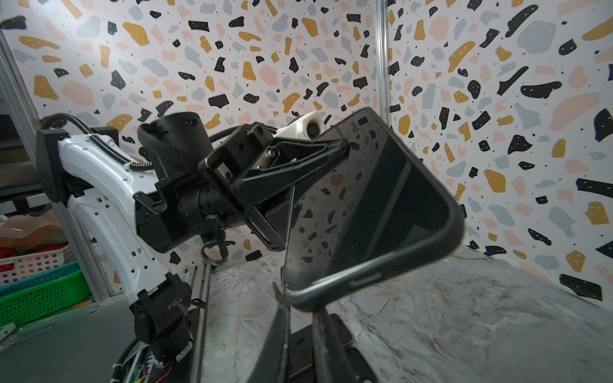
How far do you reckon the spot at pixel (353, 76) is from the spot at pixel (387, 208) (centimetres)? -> 81.6 centimetres.
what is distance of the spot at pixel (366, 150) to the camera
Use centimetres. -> 13.4 centimetres.
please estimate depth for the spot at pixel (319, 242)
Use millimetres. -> 97 millimetres.
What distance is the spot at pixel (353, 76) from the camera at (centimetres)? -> 78.6 centimetres.
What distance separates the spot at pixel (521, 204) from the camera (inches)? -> 19.8 inches.
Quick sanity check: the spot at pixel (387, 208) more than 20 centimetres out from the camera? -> No.
